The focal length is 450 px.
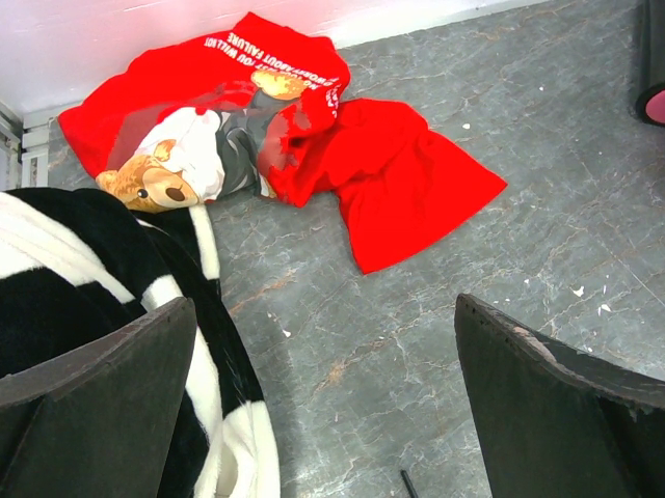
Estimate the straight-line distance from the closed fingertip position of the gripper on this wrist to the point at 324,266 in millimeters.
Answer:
285

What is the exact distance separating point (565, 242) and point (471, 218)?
90mm

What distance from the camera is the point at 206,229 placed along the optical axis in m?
0.441

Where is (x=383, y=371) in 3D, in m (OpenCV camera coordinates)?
(0.045, 0.107, 0.392)

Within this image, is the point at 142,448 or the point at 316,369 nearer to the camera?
the point at 142,448

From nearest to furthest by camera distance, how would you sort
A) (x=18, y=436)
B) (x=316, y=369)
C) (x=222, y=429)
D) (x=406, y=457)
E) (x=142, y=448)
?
1. (x=18, y=436)
2. (x=142, y=448)
3. (x=222, y=429)
4. (x=406, y=457)
5. (x=316, y=369)

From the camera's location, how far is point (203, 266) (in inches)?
16.86

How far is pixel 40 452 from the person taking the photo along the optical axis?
0.068m

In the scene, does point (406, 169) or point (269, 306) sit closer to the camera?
point (269, 306)

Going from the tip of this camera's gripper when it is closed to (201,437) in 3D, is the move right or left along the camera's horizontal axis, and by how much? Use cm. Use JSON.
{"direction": "left", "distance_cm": 6.5}

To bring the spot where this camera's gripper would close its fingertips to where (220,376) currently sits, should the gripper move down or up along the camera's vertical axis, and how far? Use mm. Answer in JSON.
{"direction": "down", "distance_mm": 61}

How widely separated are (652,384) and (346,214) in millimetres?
371

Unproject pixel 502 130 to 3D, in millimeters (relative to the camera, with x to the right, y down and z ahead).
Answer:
(180, -126, 477)

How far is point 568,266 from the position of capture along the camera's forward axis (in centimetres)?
41.6

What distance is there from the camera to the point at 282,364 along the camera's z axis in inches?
15.79

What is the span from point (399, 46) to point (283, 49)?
148 millimetres

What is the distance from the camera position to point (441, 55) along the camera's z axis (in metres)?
0.522

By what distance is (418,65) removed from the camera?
1.704 feet

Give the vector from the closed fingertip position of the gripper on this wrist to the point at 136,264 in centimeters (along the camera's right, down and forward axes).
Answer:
(-11.4, -1.0, 11.7)

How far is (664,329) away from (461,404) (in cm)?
18.9

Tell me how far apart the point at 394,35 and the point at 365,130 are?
0.173 metres

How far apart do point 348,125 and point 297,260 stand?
148mm

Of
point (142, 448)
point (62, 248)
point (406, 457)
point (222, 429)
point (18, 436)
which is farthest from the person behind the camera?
point (406, 457)

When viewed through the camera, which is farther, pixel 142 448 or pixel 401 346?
pixel 401 346

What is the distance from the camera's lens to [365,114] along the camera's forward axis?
47.8 centimetres

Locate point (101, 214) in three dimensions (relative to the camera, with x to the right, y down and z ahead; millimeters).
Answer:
(-145, -22, 280)

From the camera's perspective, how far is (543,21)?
53.1 cm
